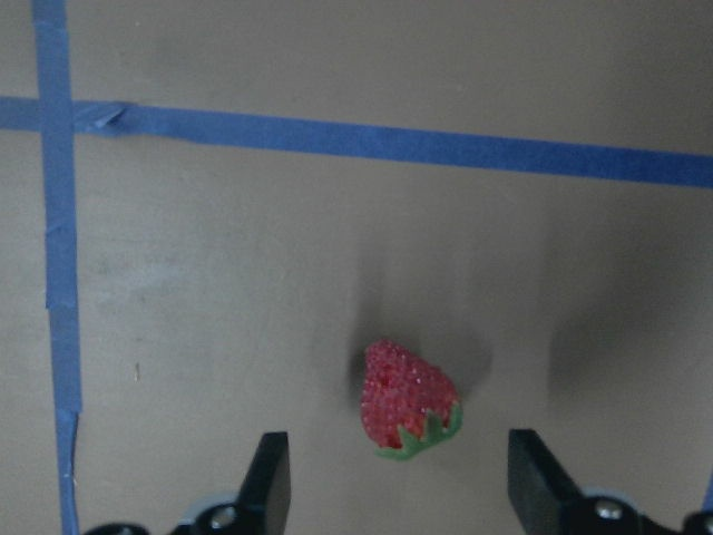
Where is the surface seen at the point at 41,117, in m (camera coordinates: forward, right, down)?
(0.160, -0.098, -0.047)

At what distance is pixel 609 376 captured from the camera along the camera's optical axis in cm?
17.7

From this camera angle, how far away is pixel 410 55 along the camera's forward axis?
154mm

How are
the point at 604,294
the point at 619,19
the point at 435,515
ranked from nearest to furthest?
the point at 619,19
the point at 604,294
the point at 435,515

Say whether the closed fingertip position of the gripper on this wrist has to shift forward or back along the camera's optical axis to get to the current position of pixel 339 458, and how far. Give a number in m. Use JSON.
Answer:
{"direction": "forward", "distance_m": 0.026}

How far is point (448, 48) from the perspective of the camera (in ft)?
0.503

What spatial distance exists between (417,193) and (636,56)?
0.249 feet

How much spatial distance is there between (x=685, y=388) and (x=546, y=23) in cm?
13.0

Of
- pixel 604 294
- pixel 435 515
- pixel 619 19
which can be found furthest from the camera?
pixel 435 515

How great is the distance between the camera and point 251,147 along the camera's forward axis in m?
0.161

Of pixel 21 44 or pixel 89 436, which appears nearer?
pixel 21 44

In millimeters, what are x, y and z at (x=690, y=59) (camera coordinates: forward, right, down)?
(153, 99, -62)

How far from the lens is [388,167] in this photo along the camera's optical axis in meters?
0.162

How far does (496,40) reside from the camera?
15.3 centimetres

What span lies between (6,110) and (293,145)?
0.294 ft

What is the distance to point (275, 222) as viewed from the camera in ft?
0.547

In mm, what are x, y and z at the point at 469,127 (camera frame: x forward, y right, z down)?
(159, 34, -43)

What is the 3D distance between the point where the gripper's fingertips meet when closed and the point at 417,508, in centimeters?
4.5

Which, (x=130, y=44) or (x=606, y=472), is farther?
(x=606, y=472)

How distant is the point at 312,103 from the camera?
6.21 inches

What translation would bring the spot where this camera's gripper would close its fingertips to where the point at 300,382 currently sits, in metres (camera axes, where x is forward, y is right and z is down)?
(0.020, -0.032, -0.018)

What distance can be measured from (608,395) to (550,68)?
111mm

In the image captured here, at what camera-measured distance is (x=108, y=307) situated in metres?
0.174

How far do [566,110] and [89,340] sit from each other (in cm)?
17.3

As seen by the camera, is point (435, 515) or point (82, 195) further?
point (435, 515)

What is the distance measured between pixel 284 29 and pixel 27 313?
5.00 inches

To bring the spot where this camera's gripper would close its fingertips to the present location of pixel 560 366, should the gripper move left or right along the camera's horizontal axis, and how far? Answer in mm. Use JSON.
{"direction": "right", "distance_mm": 57}
